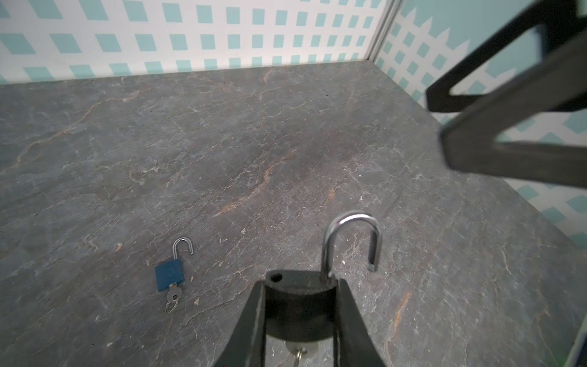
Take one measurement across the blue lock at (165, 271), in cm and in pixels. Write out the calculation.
Physical size ≈ 3.3 cm
Edge pixels: (155, 268), (184, 277)
Size in pixels = √((184 − 155)² + (277 − 268)²) = 30 px
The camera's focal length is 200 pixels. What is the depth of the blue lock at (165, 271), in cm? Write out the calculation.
Distance from the camera = focal length × physical size / size in pixels = 200 × 3.3 / 30 = 22.0 cm
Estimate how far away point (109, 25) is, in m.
0.374
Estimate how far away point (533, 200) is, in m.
0.459
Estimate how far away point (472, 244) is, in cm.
35.0
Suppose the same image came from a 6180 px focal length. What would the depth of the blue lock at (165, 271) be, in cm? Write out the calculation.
Distance from the camera = focal length × physical size / size in pixels = 6180 × 3.3 / 30 = 679.8 cm
